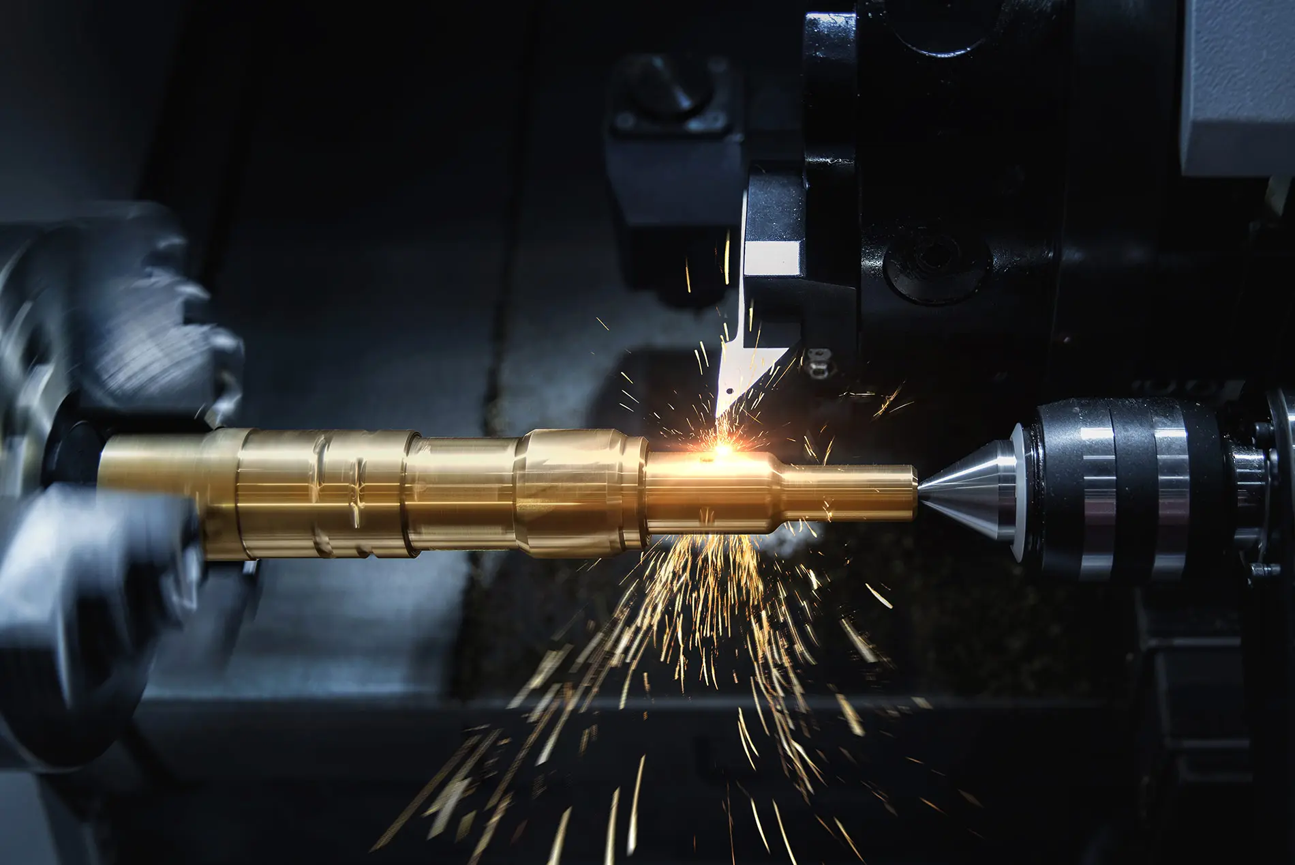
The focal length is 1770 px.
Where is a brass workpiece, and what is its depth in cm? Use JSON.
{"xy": [480, 494], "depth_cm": 58.0}
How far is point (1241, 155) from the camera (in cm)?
53.5
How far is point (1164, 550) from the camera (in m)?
0.576
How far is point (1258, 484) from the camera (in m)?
0.571
